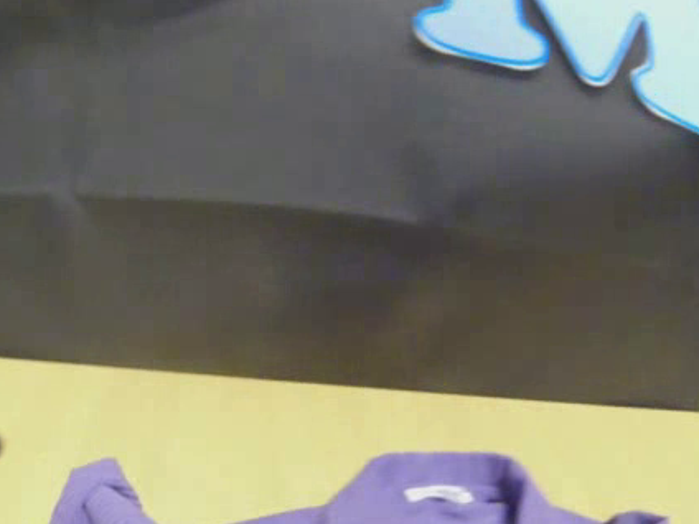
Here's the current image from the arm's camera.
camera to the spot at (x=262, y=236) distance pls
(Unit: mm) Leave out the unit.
483
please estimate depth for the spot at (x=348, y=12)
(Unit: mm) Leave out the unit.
460
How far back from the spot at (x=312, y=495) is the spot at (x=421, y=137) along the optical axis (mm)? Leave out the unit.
114
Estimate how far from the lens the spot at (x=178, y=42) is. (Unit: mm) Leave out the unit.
451
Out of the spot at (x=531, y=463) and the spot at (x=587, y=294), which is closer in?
spot at (x=531, y=463)
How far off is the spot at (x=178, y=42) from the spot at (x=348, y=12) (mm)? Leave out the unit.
162
